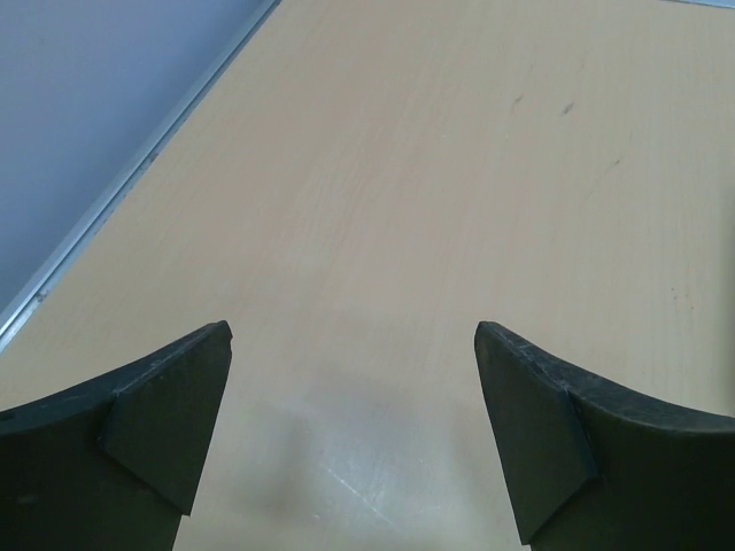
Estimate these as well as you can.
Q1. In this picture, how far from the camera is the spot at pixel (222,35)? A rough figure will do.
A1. ~40 cm

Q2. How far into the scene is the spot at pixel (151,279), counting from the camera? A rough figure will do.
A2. ~25 cm

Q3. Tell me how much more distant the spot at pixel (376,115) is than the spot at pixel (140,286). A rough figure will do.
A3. ~6 cm

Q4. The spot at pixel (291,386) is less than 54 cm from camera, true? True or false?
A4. true

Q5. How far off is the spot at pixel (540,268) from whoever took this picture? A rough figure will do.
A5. ~24 cm

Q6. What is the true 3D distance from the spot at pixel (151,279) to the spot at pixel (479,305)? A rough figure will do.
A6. ~18 cm

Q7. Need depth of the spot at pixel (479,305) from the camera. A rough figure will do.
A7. ~23 cm

